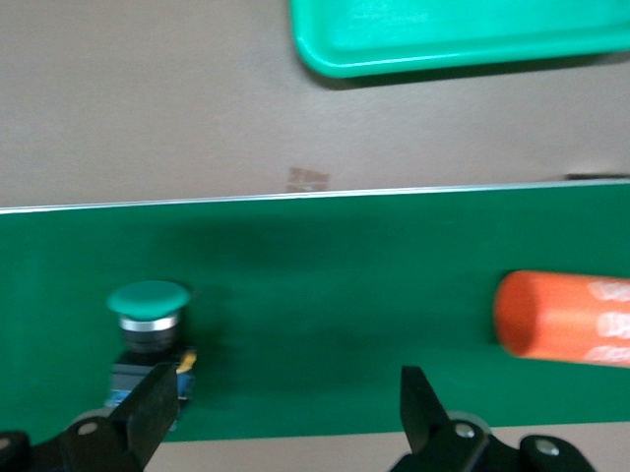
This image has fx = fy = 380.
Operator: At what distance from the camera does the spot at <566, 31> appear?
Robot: Around 0.252 metres.
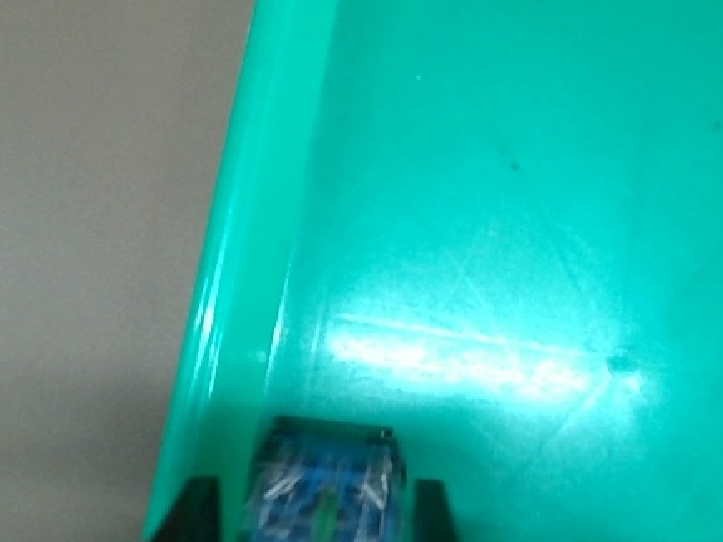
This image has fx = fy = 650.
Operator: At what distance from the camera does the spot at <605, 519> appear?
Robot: Around 0.188 metres.
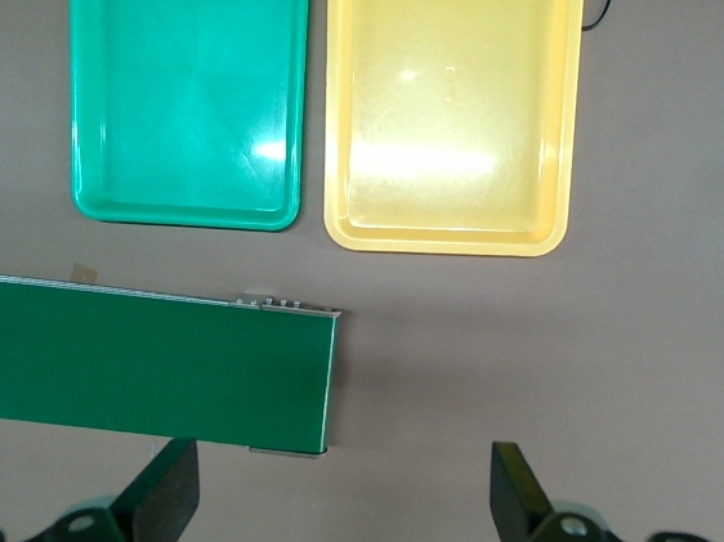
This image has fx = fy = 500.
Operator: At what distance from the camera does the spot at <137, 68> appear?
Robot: Around 0.568 metres.
